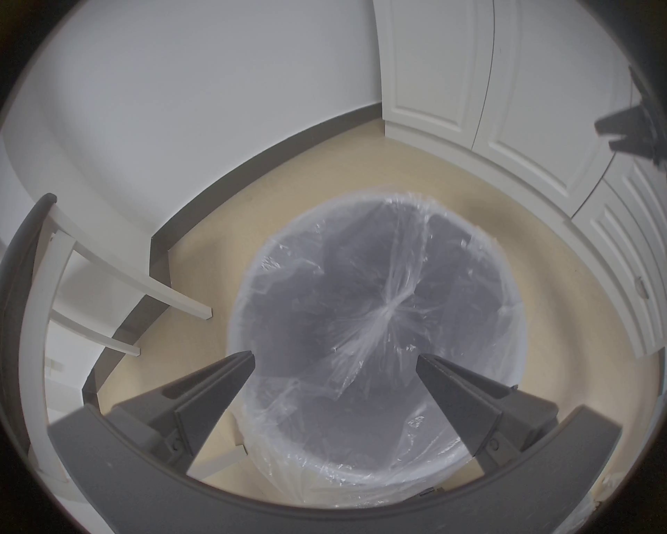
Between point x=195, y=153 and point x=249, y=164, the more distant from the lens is point x=249, y=164.
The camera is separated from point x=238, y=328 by 125 millimetres.
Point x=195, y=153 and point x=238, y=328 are 677 millimetres apart.
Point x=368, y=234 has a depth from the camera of 186 millimetres.
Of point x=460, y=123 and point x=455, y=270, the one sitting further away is point x=460, y=123.
